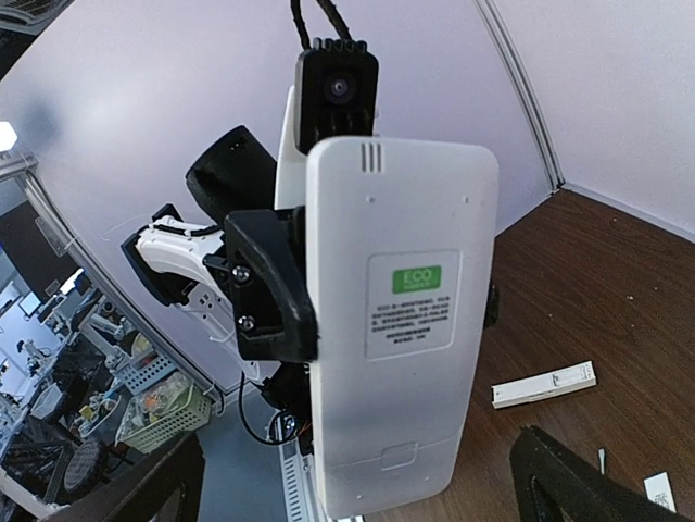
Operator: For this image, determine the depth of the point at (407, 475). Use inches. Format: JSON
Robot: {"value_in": 4.7}
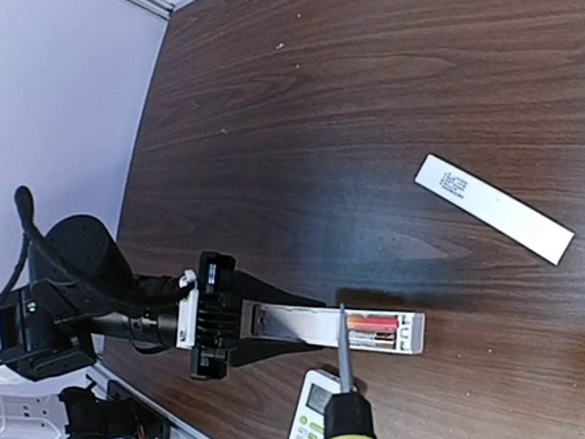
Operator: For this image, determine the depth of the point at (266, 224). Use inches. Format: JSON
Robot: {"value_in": 20.6}
